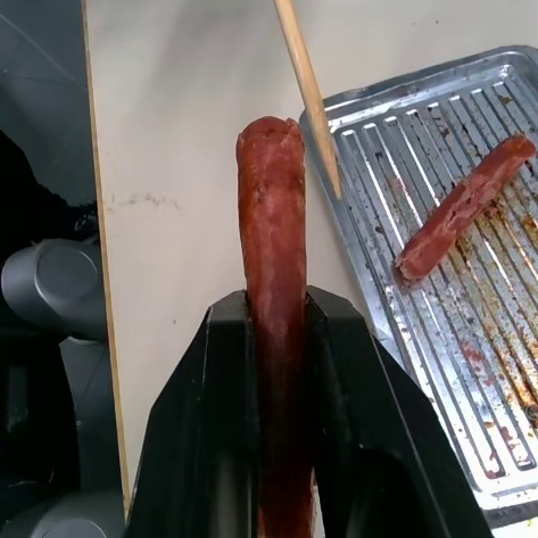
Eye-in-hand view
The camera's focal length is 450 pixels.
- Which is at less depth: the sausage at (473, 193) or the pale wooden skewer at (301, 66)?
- the pale wooden skewer
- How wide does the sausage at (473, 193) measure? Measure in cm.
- 1.5cm
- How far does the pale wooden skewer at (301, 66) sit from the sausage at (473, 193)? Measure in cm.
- 12.4cm
